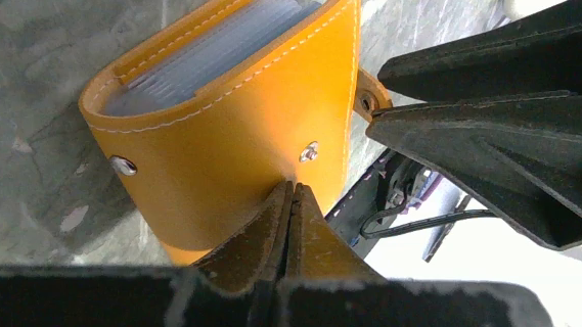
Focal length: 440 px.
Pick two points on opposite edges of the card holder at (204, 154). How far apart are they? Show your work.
Actual size ≈ 7.7 cm
Edges: (128, 191), (358, 49)
Size in the image = √((358 - 128)² + (191 - 49)²) = 270 px
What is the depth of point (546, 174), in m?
0.14
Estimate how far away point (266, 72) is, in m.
0.11
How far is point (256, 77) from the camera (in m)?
0.10
